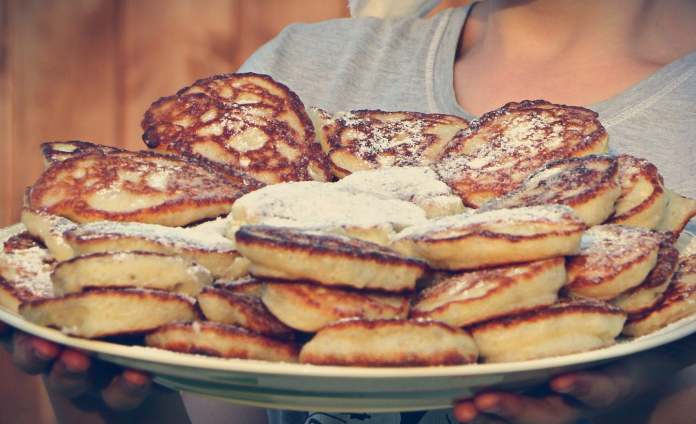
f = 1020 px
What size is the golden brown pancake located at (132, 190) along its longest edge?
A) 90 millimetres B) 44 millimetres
A) 90 millimetres
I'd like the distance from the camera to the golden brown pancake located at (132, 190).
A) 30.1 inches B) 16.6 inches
B) 16.6 inches
